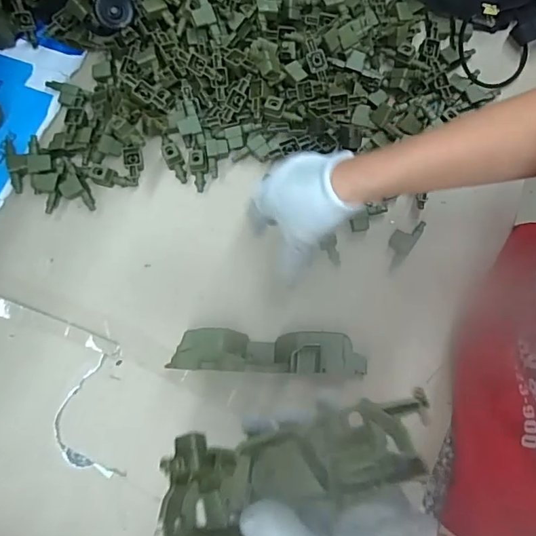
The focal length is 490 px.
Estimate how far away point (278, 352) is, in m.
0.472
